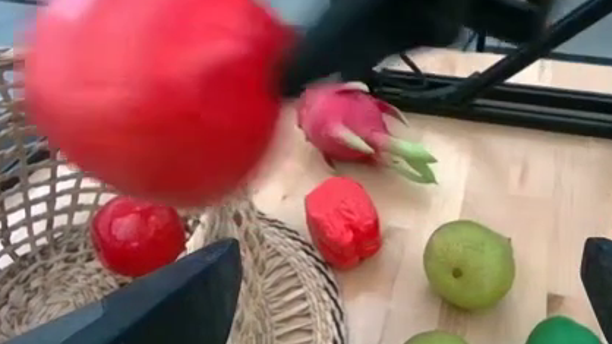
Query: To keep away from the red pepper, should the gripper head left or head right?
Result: Right.
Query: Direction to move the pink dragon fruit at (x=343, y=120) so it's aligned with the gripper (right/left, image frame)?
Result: Right.
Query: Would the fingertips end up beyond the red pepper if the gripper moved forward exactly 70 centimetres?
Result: Yes.
